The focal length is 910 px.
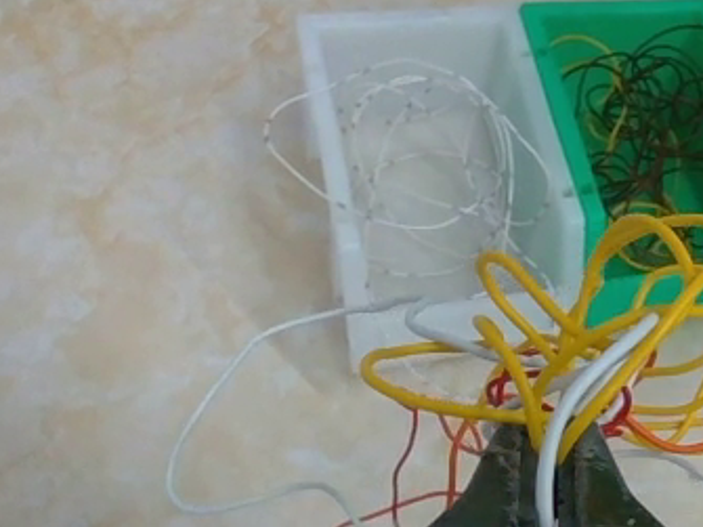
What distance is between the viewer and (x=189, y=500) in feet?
1.472

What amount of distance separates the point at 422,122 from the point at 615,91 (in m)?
0.117

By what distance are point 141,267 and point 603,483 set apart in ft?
1.392

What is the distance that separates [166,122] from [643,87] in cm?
27.3

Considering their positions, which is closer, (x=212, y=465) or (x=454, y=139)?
(x=212, y=465)

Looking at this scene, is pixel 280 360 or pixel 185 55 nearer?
pixel 280 360

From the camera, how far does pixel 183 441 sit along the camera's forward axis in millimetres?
463

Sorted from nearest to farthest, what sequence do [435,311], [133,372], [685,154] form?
1. [435,311]
2. [133,372]
3. [685,154]

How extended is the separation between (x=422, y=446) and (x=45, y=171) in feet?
0.827

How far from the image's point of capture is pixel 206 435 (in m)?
0.464

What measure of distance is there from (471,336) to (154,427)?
0.160 m

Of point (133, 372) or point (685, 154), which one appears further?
point (685, 154)

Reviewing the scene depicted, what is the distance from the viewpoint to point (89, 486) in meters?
0.452

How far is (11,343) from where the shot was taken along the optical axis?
1.596 feet

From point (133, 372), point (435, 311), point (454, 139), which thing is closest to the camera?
point (435, 311)

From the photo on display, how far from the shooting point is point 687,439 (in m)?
0.464

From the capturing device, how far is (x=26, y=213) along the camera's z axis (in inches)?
20.56

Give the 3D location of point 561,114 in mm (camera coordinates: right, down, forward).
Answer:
(109, -78, 467)

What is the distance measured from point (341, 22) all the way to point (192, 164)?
0.119m

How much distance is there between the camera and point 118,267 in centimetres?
50.8

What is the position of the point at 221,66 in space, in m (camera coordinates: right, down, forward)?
(-0.073, -0.116, 0.575)

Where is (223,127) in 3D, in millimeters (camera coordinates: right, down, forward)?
(-69, -77, 554)

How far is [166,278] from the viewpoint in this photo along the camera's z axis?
50.5 cm
